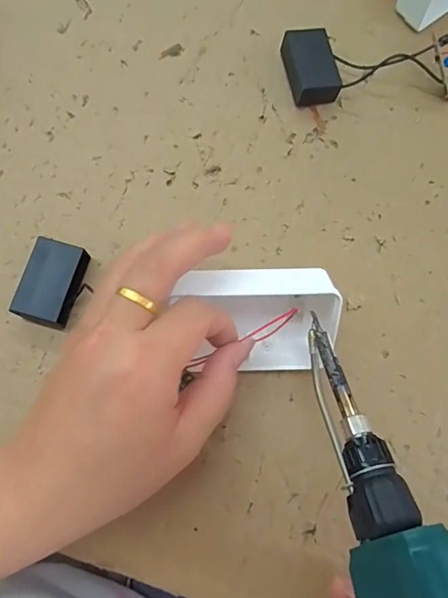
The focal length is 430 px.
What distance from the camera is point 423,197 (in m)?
0.282

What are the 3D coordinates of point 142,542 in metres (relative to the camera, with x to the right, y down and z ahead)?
(-0.044, 0.130, 0.229)

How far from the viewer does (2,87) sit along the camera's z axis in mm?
299

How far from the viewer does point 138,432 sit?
0.533 feet

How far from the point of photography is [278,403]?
251 mm

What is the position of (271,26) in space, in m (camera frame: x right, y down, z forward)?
(0.034, -0.198, 0.313)

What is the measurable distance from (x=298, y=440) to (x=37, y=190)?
22.6 centimetres

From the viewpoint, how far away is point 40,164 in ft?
0.935

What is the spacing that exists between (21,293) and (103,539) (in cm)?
14.1

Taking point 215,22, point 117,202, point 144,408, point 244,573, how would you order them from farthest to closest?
point 215,22 > point 117,202 > point 244,573 > point 144,408

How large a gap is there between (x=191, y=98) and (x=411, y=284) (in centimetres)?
19.4

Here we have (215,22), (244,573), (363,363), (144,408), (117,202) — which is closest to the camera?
(144,408)

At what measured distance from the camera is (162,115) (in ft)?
0.969

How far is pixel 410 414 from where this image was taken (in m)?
0.249

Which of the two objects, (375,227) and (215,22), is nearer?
(375,227)

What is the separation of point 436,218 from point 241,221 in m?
0.126

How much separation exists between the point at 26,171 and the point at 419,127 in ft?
0.876

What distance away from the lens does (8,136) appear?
29.0 centimetres

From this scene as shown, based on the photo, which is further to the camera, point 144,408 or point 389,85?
point 389,85

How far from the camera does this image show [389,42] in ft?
1.024

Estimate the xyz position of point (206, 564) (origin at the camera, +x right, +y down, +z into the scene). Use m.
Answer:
(-0.010, 0.140, 0.227)

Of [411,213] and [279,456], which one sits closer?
[279,456]

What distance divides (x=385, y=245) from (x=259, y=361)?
11.2 cm
